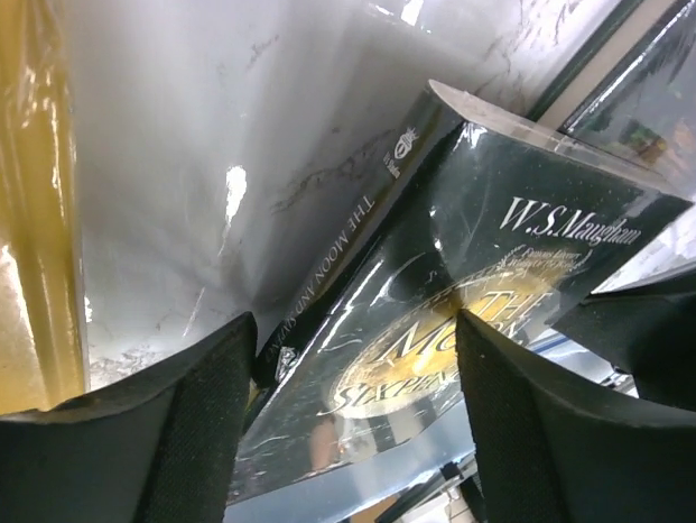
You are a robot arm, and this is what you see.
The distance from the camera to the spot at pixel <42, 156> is 7.7 centimeters.
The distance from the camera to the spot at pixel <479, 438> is 12.0 centimeters.
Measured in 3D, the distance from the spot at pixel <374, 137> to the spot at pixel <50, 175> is 7.3 centimeters.
